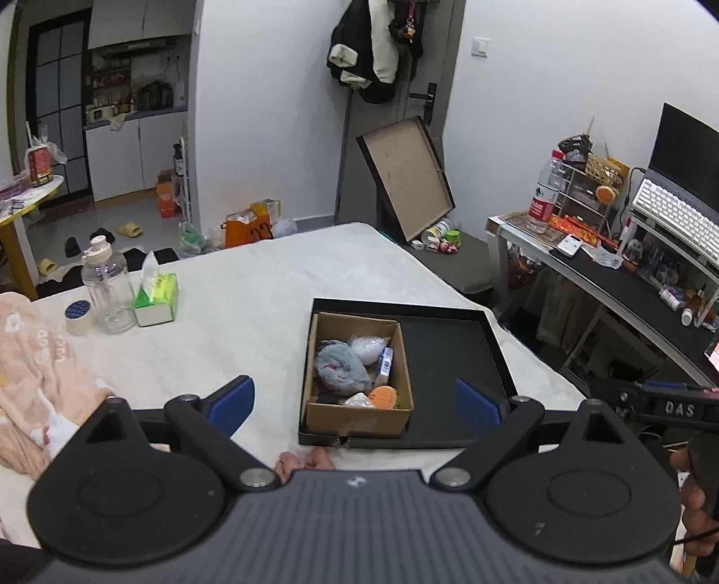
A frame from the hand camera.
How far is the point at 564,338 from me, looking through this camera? roughly 92.2 cm
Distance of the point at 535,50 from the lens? roughly 81.0 cm
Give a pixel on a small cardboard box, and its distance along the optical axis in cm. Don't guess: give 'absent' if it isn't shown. 357,411, 44.5 cm
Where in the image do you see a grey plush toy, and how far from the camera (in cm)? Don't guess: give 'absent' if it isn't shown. 339,371, 53.3 cm
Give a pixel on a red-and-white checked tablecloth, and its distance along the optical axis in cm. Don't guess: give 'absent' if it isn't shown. absent
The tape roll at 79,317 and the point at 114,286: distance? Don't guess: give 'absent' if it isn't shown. roughly 13.4 cm
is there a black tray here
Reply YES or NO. YES
